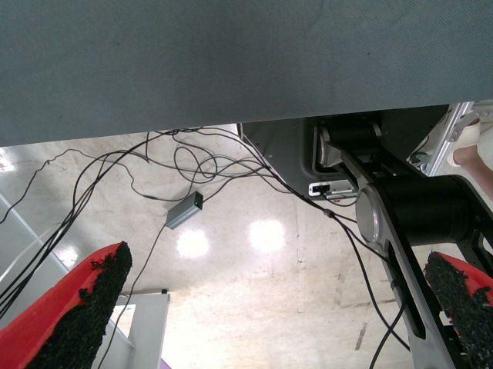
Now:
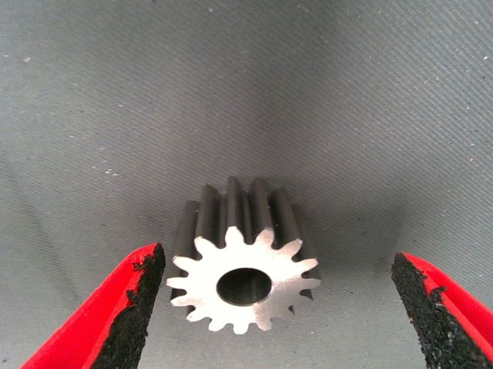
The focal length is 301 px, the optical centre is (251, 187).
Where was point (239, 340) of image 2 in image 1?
out of view
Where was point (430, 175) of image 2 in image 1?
out of view
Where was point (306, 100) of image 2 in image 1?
out of view
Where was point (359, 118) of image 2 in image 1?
out of view
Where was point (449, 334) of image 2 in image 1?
on the gripper
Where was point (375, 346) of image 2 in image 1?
out of view
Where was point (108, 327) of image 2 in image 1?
on the gripper
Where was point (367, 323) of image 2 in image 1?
out of view
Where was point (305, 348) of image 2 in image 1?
out of view
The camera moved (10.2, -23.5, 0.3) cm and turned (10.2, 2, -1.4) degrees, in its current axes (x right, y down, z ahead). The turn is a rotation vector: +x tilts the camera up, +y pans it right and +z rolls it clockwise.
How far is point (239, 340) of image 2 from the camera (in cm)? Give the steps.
In image 1: out of view, so can't triangulate
Depth: about 13.7 cm
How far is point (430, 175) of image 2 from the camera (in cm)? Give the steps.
In image 1: out of view, so can't triangulate
Depth: about 9.7 cm
